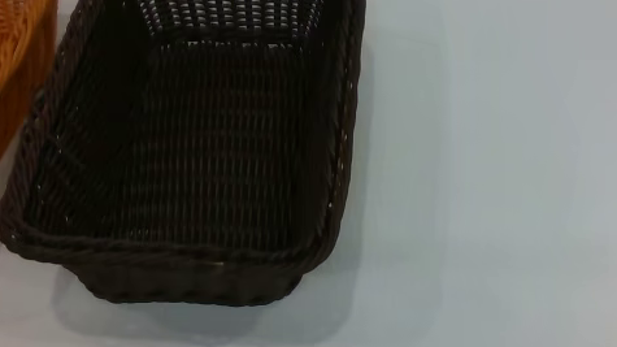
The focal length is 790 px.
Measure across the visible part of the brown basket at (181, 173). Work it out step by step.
Physical size ≈ 20.1 cm
Opposite edges: (41, 100), (350, 134)
Size in the image = √((350 − 41)² + (134 − 100)²) = 311 px
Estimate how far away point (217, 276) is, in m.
0.467
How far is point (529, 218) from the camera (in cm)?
54.3
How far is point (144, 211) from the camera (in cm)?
56.1
